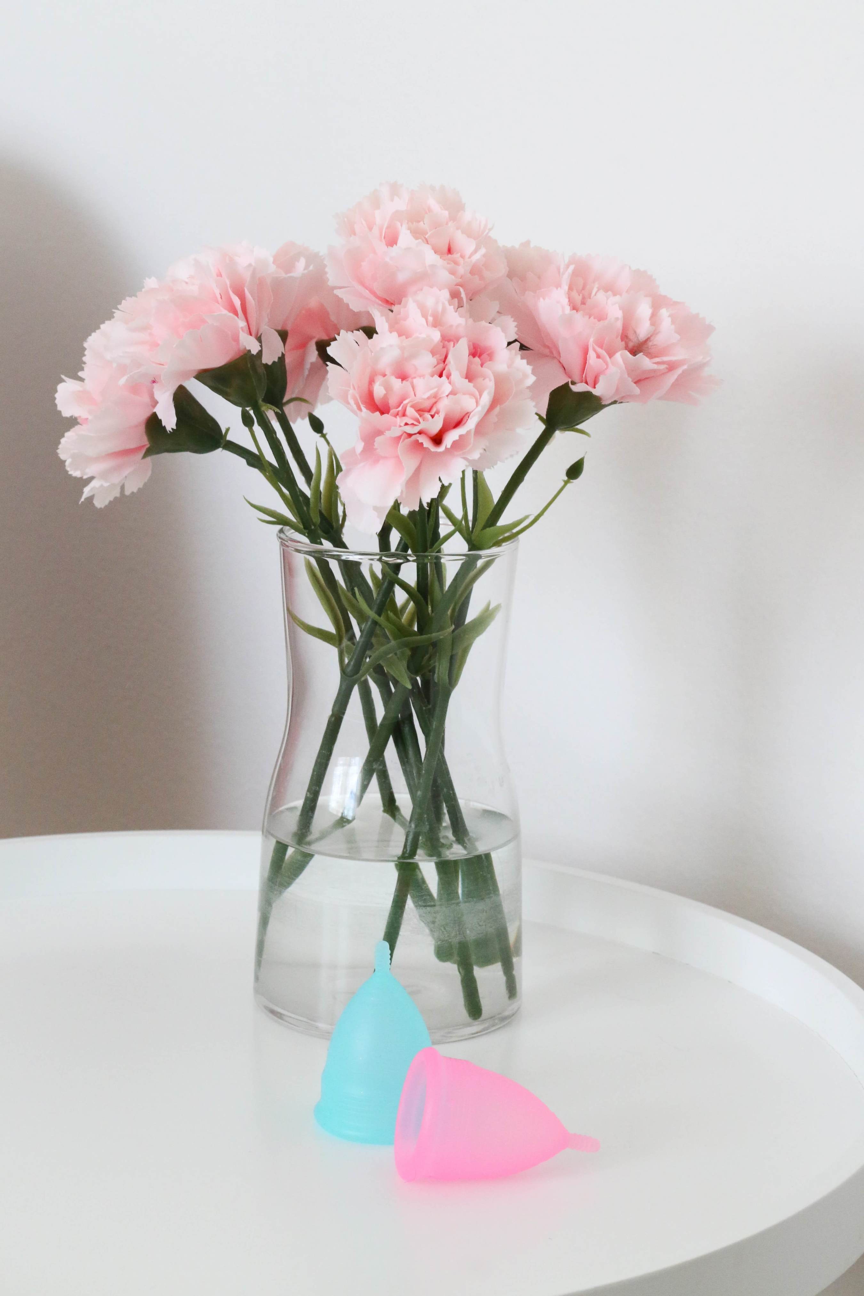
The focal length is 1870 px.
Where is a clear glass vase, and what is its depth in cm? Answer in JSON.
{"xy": [391, 791], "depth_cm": 69.7}
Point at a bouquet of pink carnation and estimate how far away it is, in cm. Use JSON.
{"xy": [400, 484], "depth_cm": 61.7}
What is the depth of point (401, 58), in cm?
91.4
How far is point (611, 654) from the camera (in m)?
0.91
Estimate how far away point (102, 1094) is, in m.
0.65
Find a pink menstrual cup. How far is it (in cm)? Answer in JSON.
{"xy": [473, 1124], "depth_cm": 59.6}
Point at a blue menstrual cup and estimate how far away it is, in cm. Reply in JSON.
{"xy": [369, 1058], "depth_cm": 62.2}
